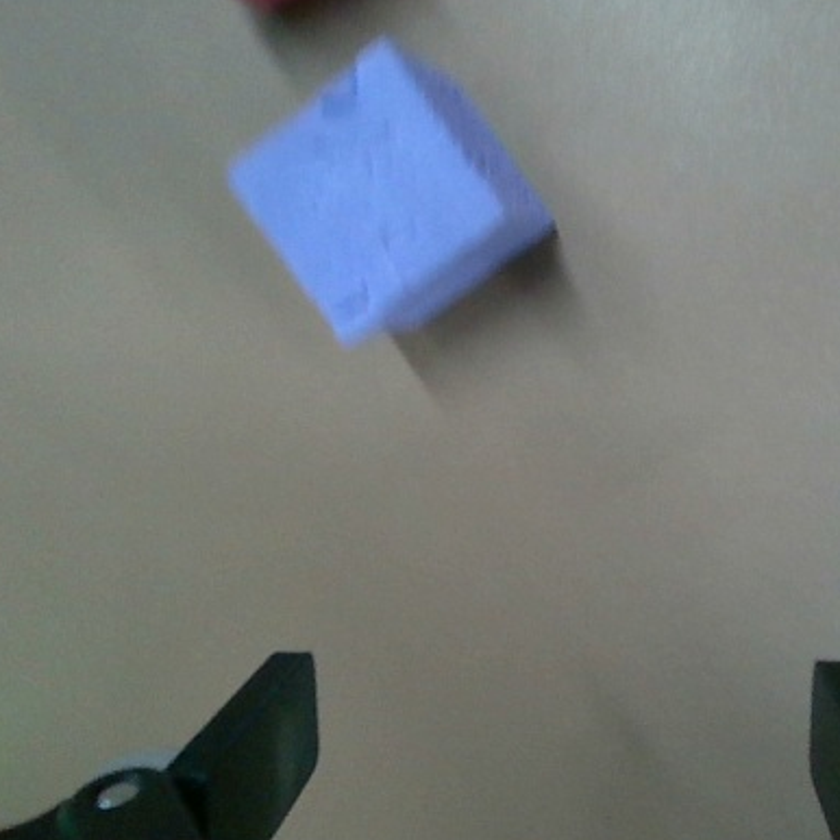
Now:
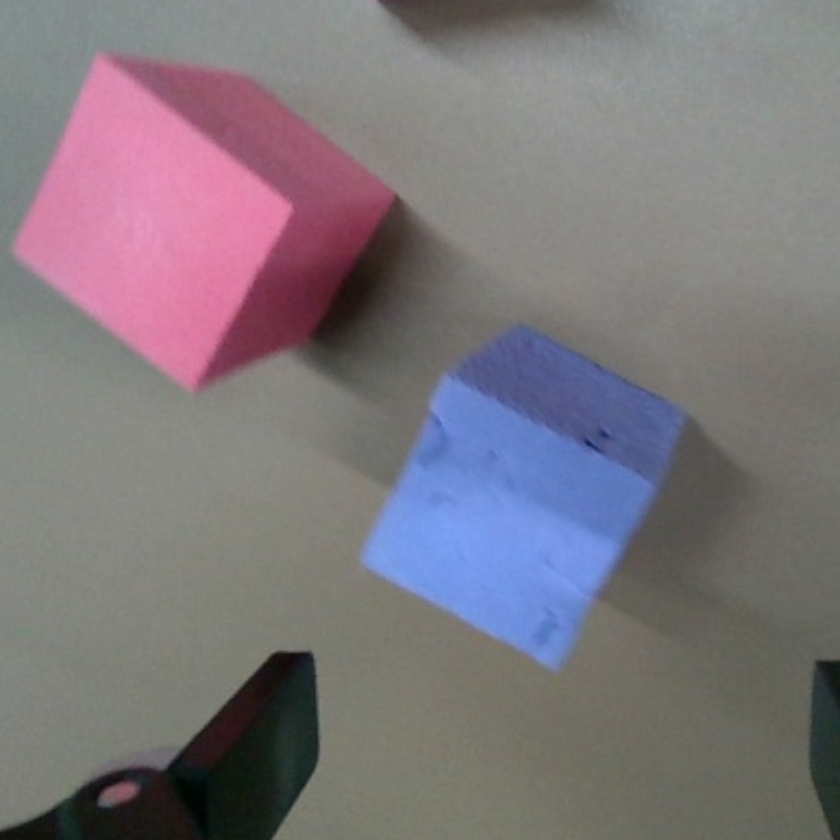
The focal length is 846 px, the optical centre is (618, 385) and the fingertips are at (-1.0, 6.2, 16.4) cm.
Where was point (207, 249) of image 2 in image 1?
out of view
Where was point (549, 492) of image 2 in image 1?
[417, 184]
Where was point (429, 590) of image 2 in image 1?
[272, 225]
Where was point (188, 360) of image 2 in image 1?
out of view
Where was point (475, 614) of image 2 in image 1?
[300, 262]
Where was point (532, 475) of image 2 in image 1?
[411, 164]
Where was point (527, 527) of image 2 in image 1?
[384, 205]
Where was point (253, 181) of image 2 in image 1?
out of view
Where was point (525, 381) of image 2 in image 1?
[442, 101]
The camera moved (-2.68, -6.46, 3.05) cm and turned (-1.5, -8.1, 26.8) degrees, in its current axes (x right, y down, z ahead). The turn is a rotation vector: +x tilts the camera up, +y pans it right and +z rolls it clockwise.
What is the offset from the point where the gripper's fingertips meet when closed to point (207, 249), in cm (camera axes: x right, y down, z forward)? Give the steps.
Match in image 1: out of view, so can't triangulate
Depth by eye ~ 20.6 cm
Right of the camera = (x - centre x) * depth / focal length = (207 - 618) * 20.6 / 846 = -10.0 cm
Down from the camera = (y - centre y) * depth / focal length = (249 - 385) * 20.6 / 846 = -3.3 cm
From the fingertips = (right, down, depth) - fingertips = (-10.0, -3.3, 20.6) - (-1.0, 6.2, 16.4) = (-9.0, -9.5, 4.2) cm
Between the fingers? no
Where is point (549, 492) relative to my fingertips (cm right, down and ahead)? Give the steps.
Match in image 1: (417, 184)
Lens distortion: small
Without the rotation = (417, 184) rotated by (1.5, 8.1, -26.8) degrees = (464, 250)
Shift in y = 250 - 492 = -242 px
Pixels from centre = 250 - 385 = -135 px
Depth = (focal length * move down - pixels from centre * move ahead) / shift = (846 * (-6.46) - (-135) * 3.05) / (-242) = (-5465.16 - (-411.75)) / (-242) = -5053.41 / (-242) = 20.9 cm
Right of the camera = (x - centre x) * depth / focal length = (549 - 618) * 20.9 / 846 = -1.7 cm
Down from the camera = (y - centre y) * depth / focal length = (492 - 385) * 20.9 / 846 = 2.6 cm
From the fingertips = (right, down, depth) - fingertips = (-1.7, 2.6, 20.9) - (-1.0, 6.2, 16.4) = (-0.7, -3.6, 4.5) cm
Between the fingers? no
